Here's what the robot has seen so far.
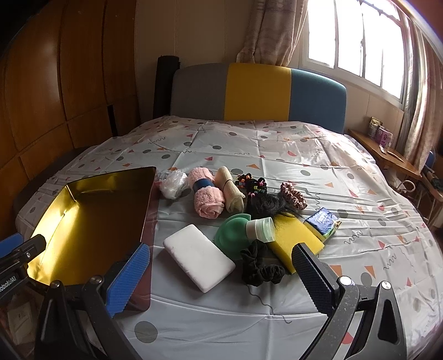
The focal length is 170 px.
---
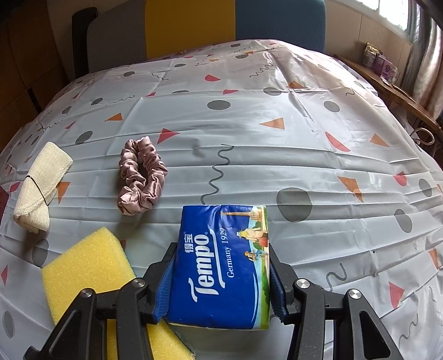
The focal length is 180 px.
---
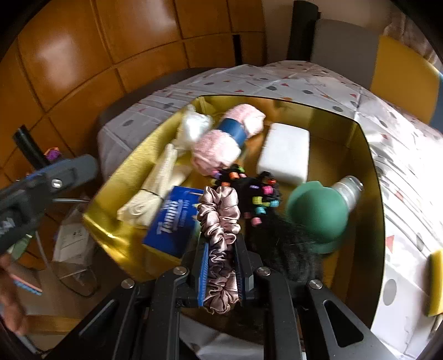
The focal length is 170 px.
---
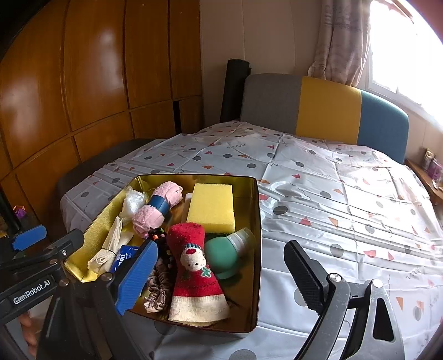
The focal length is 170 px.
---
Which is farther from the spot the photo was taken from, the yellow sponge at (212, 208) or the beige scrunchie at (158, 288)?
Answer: The yellow sponge, it's more distant.
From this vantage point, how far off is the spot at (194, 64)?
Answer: The spot at (194, 64) sits about 113.1 cm away.
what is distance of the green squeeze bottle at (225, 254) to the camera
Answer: Estimated at 21.1 cm.
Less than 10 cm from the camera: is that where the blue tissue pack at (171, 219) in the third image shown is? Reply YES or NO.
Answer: NO
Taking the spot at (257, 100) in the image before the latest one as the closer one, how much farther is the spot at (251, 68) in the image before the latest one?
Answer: Close to 28.8 cm.
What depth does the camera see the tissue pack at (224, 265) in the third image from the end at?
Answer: That's 8.6 cm.
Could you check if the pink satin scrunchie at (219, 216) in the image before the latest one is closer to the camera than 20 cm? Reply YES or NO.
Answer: YES
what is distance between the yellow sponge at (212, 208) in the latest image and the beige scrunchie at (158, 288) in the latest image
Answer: It's about 14.1 cm.
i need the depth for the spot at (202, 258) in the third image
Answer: 8.6 cm, roughly.
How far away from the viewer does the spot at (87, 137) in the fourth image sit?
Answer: Depth: 65.5 cm.
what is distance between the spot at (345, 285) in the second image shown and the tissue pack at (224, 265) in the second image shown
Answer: Close to 9.3 cm.
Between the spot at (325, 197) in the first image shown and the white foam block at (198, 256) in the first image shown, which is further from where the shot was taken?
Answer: The more distant is the spot at (325, 197) in the first image shown.
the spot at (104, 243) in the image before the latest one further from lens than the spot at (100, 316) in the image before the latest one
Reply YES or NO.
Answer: YES
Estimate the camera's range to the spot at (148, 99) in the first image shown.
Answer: Roughly 125.3 cm.
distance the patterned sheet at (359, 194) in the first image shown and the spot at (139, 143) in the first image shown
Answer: Looks like 76.2 cm.
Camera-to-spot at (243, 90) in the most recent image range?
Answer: Somewhere near 102.1 cm.
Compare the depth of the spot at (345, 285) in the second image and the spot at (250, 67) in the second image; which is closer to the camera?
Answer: That's the spot at (345, 285) in the second image.
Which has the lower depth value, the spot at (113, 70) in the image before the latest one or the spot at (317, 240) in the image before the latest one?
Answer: That would be the spot at (317, 240) in the image before the latest one.
